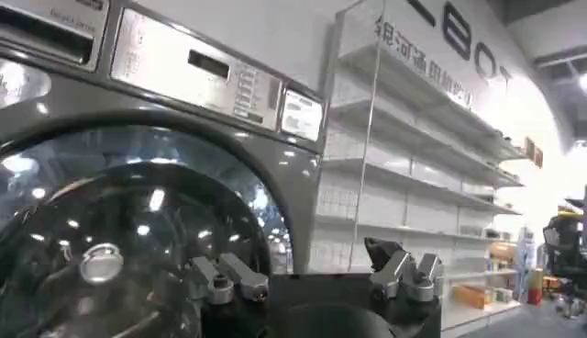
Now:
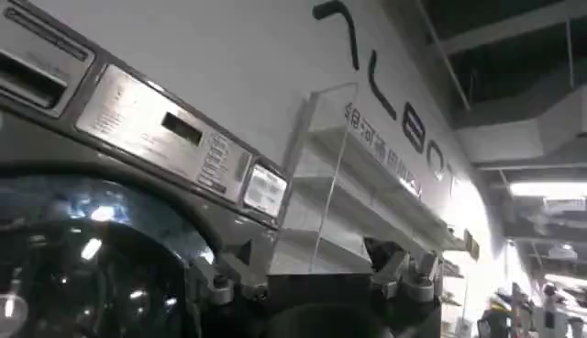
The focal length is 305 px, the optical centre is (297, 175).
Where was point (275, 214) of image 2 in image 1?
[315, 138]
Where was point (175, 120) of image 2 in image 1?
[200, 57]
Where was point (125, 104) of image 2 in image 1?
[149, 47]
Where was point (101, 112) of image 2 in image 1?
[129, 59]
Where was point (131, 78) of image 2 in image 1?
[149, 20]
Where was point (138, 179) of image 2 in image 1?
[179, 120]
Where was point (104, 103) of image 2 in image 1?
[129, 50]
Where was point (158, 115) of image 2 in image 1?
[183, 54]
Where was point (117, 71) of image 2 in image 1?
[134, 14]
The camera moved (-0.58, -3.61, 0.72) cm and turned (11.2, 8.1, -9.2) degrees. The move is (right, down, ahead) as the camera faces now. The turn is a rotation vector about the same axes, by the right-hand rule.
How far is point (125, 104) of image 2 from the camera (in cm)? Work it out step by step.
Same point in image 1: (149, 47)
Lens distortion: small
Corrected for the turn = (149, 47) rotated by (-11.2, -8.1, 9.2) degrees = (123, 81)
Disparity in y = 81 - 104 = -23 px
Pixels from centre = 81 - 175 = -94 px
Depth = (focal length * move down - pixels from centre * move ahead) / disparity = (305 * (-3.61) - (-94) * 0.72) / (-23) = (-1101.05 - (-67.68)) / (-23) = -1033.37 / (-23) = 44.9 cm
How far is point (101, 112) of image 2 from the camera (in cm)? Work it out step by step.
Same point in image 1: (129, 59)
Lens distortion: small
Corrected for the turn = (129, 59) rotated by (-11.2, -8.1, 9.2) degrees = (98, 87)
Disparity in y = 87 - 112 = -25 px
Pixels from centre = 87 - 175 = -88 px
Depth = (focal length * move down - pixels from centre * move ahead) / disparity = (305 * (-3.61) - (-88) * 0.72) / (-25) = (-1101.05 - (-63.36)) / (-25) = -1037.69 / (-25) = 41.5 cm
